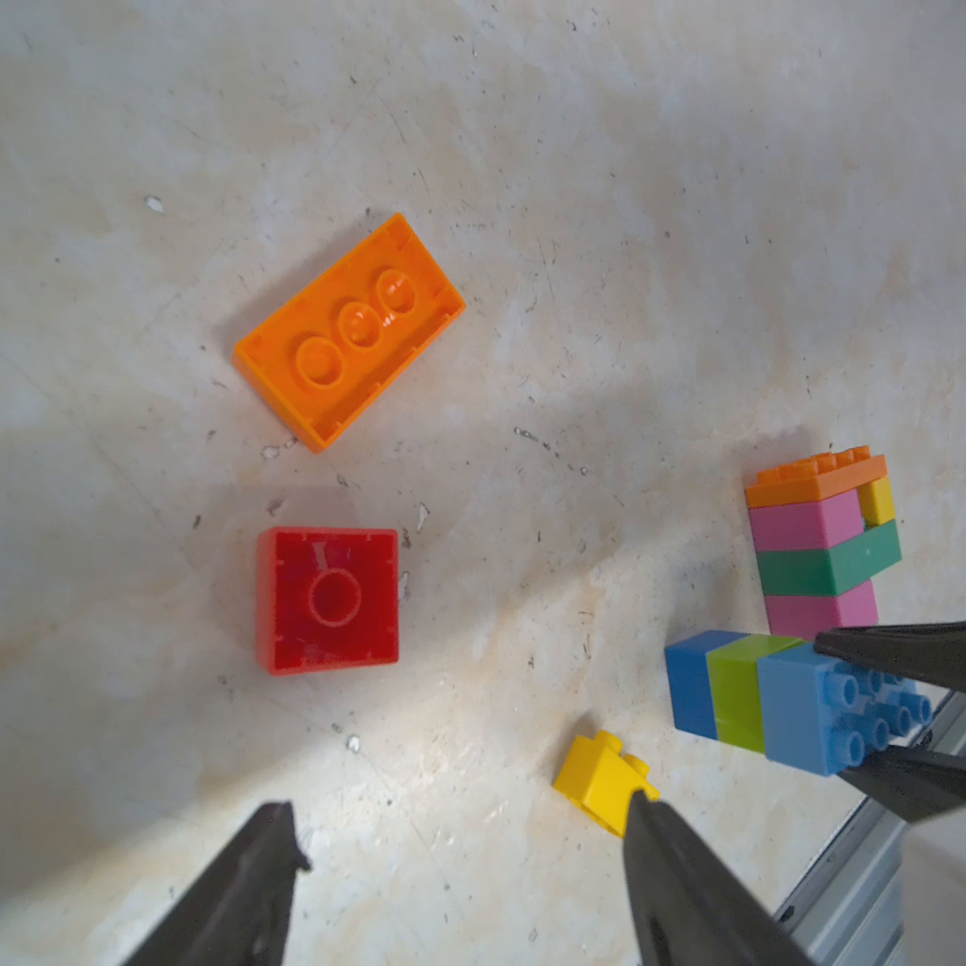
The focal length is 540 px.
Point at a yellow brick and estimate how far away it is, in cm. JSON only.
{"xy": [600, 779], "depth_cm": 17.5}
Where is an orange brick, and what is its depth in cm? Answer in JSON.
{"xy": [326, 353], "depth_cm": 14.5}
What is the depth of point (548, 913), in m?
0.178
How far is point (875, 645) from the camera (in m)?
0.159
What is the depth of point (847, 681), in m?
0.163
